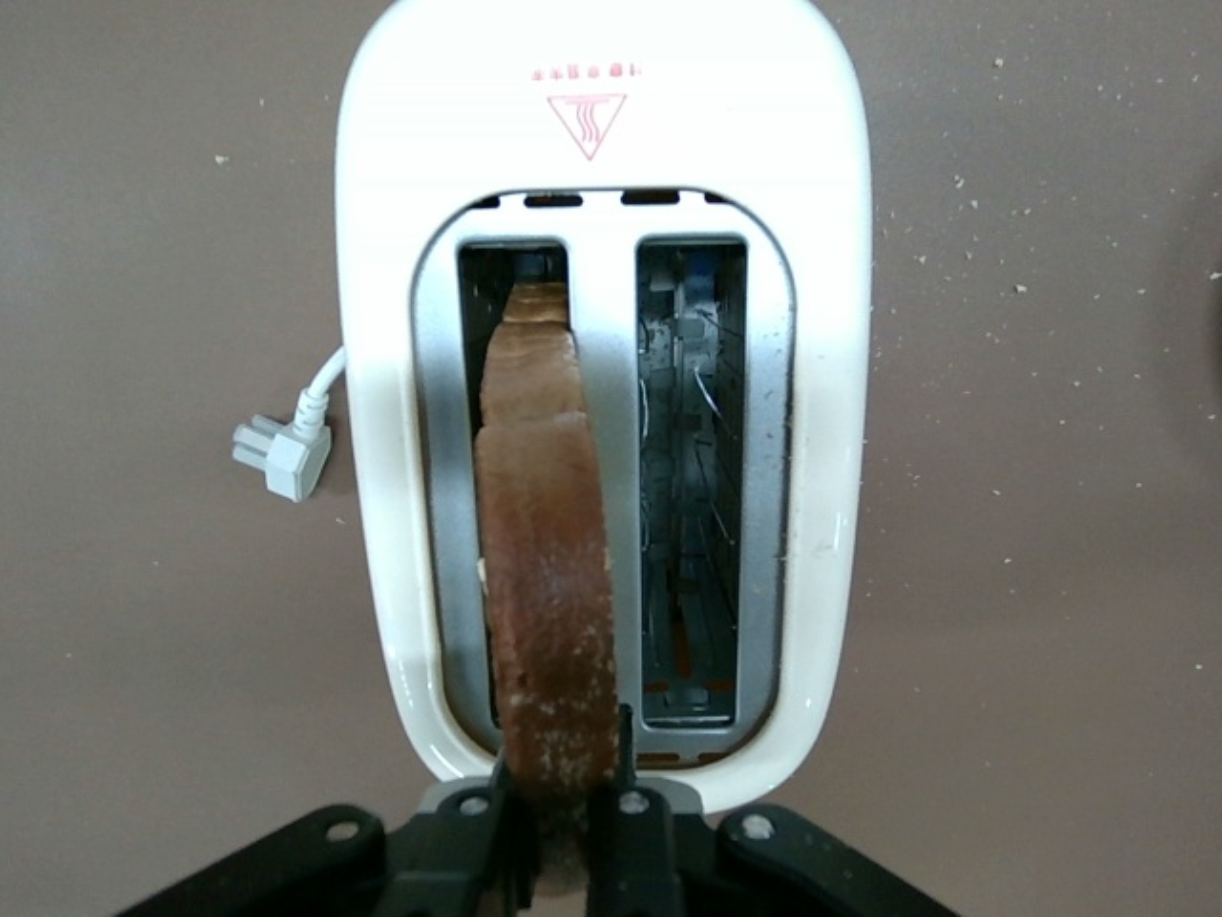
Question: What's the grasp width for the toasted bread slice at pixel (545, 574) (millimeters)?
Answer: 19 mm.

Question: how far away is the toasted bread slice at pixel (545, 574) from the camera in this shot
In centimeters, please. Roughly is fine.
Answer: 11 cm.

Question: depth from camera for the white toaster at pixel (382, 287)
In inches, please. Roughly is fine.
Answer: 7 in.

